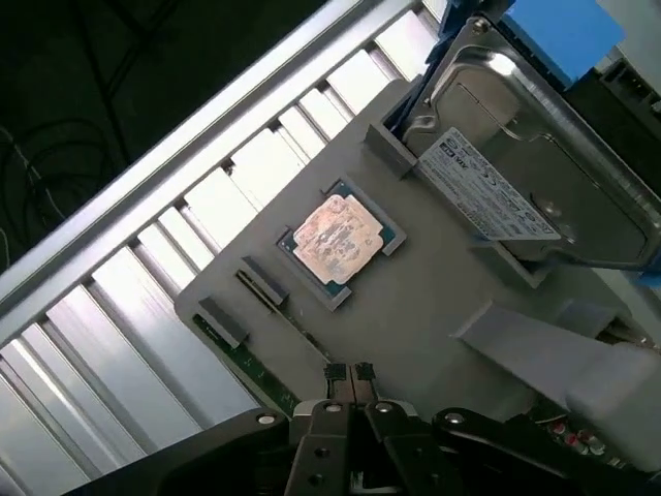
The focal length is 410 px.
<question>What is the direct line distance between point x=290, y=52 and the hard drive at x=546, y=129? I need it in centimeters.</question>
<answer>Estimated: 19.3 cm.</answer>
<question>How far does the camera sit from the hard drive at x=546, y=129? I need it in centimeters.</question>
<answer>The camera is 11.5 cm from the hard drive at x=546, y=129.</answer>
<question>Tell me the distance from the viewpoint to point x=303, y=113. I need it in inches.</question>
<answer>The depth is 10.3 in.</answer>
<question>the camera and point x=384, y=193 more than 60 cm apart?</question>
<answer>no</answer>
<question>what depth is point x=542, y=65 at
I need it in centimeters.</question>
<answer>Point x=542, y=65 sits about 10.6 cm away.</answer>
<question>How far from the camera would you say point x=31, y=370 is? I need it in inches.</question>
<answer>The depth is 10.4 in.</answer>
